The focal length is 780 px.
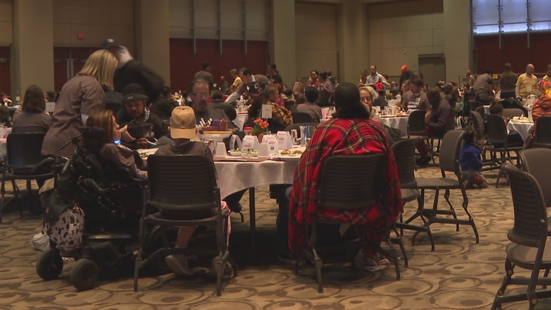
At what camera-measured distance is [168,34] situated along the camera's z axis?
851 inches

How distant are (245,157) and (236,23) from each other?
709 inches

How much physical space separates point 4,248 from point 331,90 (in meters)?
9.89

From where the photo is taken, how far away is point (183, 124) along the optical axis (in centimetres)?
537

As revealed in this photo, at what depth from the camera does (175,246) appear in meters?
5.76

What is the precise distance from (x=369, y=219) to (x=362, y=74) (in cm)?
1803

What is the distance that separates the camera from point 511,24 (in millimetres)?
22427

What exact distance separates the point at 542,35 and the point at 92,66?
57.5ft

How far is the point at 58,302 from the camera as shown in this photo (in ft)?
16.6

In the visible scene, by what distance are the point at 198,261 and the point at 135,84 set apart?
2378 millimetres

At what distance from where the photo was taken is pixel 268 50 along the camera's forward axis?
78.6 ft

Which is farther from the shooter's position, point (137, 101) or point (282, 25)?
point (282, 25)

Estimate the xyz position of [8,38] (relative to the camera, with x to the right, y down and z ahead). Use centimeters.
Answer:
(-645, -283, 1953)

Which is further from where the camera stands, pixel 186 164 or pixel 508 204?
pixel 508 204

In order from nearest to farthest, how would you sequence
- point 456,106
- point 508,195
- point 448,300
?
1. point 448,300
2. point 508,195
3. point 456,106

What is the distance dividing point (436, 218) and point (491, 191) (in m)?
2.76

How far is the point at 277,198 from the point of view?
6469 mm

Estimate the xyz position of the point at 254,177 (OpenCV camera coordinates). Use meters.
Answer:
(-0.15, 0.16, 5.57)

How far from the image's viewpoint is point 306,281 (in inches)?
208

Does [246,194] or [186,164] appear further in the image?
[246,194]

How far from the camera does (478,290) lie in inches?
192

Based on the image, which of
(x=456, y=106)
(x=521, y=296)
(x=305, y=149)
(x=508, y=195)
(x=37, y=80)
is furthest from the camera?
(x=37, y=80)

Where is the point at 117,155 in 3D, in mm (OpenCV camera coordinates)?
(-1047, 0, 5353)
